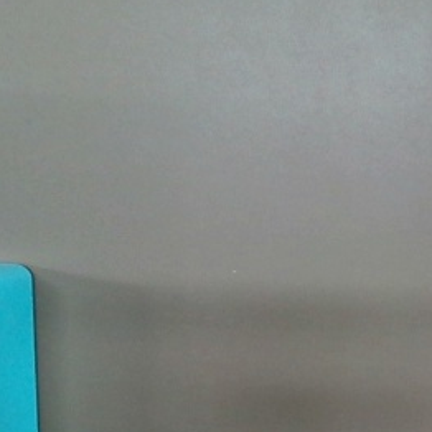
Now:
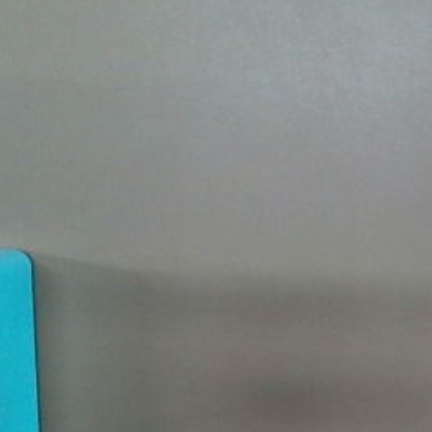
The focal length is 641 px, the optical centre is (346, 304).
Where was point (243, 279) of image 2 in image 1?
[242, 292]
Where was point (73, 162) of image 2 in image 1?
[74, 177]
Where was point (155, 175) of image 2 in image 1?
[155, 190]
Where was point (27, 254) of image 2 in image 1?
[28, 269]
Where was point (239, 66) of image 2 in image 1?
[239, 83]
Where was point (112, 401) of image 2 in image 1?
[112, 414]
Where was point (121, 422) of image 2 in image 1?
out of view
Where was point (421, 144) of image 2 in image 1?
[417, 159]
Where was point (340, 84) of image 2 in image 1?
[337, 101]
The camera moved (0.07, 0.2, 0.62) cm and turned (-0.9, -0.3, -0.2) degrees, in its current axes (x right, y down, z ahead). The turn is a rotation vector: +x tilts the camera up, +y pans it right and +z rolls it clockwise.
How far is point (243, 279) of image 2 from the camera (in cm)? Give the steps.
Match in image 1: (242, 292)
Lens distortion: small
Without the rotation = (242, 292) rotated by (0.9, 0.3, 0.2) degrees = (245, 282)
Disparity in y = 282 - 279 = 3 px, too small to triangulate
Depth by eye ≈ 54.7 cm
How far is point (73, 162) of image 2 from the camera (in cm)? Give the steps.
Match in image 1: (74, 177)
Lens distortion: small
Without the rotation = (74, 177) rotated by (0.9, 0.3, 0.2) degrees = (78, 166)
Disparity in x = 78 - 73 = 5 px, too small to triangulate
Depth by eye ≈ 52.4 cm
